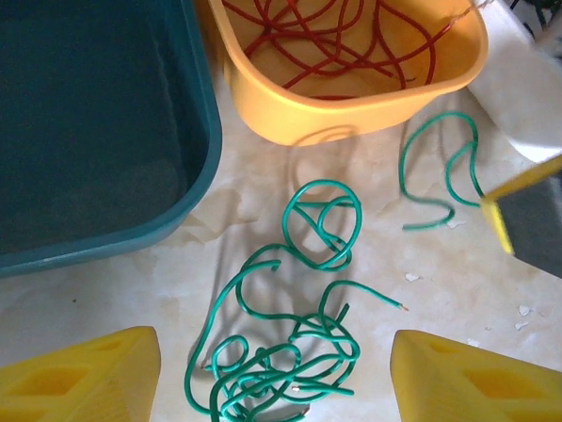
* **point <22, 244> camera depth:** 19 cm
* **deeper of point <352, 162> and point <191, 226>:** point <352, 162>
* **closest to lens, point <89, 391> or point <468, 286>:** point <89, 391>
